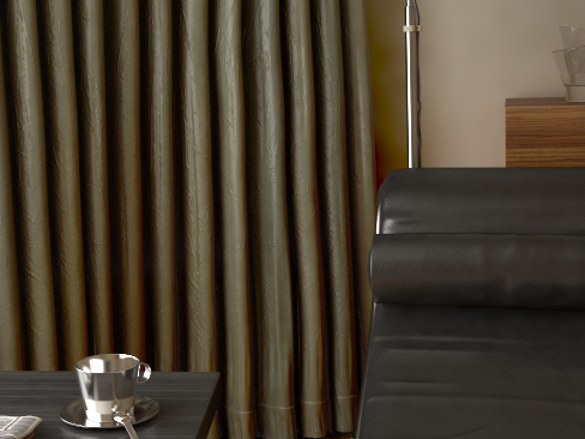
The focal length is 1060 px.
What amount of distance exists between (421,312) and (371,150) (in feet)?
3.11

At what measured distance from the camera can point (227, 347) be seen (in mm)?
2821

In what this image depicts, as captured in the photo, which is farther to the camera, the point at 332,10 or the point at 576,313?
the point at 332,10

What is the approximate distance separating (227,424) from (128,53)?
3.37 feet

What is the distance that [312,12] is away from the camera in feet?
9.24

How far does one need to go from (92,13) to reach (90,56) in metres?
0.10

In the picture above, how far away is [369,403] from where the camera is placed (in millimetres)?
1871

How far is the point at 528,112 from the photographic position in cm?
260

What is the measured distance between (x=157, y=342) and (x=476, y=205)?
1.02 metres

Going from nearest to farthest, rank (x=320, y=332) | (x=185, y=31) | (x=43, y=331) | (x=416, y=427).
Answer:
(x=416, y=427), (x=43, y=331), (x=185, y=31), (x=320, y=332)

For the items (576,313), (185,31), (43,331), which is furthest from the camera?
(185,31)

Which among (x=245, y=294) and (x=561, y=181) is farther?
(x=245, y=294)

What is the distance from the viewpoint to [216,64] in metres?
2.70

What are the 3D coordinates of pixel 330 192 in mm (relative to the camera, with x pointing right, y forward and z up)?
(99, 2852, 73)

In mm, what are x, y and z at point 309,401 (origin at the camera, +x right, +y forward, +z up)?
(43, 2872, -481)

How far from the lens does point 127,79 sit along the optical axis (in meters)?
2.54

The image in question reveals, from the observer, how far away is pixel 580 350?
191 centimetres

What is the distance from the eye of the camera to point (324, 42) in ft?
9.20

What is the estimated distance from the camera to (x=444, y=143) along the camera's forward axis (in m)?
3.09

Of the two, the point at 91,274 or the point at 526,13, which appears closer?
the point at 91,274

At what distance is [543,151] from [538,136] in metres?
0.04

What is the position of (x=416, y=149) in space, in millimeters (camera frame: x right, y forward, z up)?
(276, 2403, 159)

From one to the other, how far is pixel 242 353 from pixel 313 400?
0.24m
